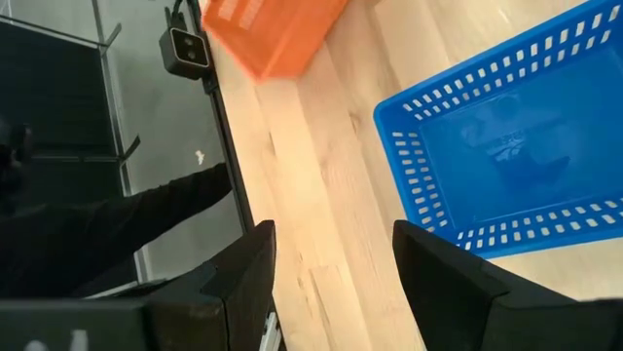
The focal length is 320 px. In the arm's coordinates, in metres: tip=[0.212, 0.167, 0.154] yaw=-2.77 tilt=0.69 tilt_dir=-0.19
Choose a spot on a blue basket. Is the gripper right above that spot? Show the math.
Blue basket: at (500, 133)
Where the gripper would land: (444, 199)
Error right in the picture ~ 0.037 m
Error up in the picture ~ 0.050 m
Picture right, in the arm's axes = (cos(yaw), sin(yaw)) = (cos(-2.77), sin(-2.77)) = (-0.932, -0.363)
Picture up, in the arm's axes = (-sin(yaw), cos(yaw)) = (0.363, -0.932)
Move = error right * picture right + error up * picture up = 0.037 * (-0.932, -0.363) + 0.050 * (0.363, -0.932) = (-0.016, -0.060) m
New position = tip + move = (0.212, 0.167) + (-0.016, -0.060) = (0.196, 0.107) m
Distance to move = sqrt((-0.016)**2 + (-0.060)**2) = 0.062 m
Lined up (within 0.02 m)? 0.062 >= 0.02, so no
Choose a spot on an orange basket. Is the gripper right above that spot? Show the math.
Orange basket: at (271, 30)
Where the gripper would land: (444, 199)
Error right in the picture ~ -0.176 m
Error up in the picture ~ 0.173 m
Picture right, in the arm's axes = (cos(yaw), sin(yaw)) = (cos(-2.77), sin(-2.77)) = (-0.932, -0.363)
Picture up, in the arm's axes = (-sin(yaw), cos(yaw)) = (0.363, -0.932)
Move = error right * picture right + error up * picture up = -0.176 * (-0.932, -0.363) + 0.173 * (0.363, -0.932) = (0.227, -0.097) m
New position = tip + move = (0.212, 0.167) + (0.227, -0.097) = (0.439, 0.070) m
Distance to move = sqrt(0.227**2 + (-0.097)**2) = 0.247 m
Lined up (within 0.02 m)? 0.247 >= 0.02, so no
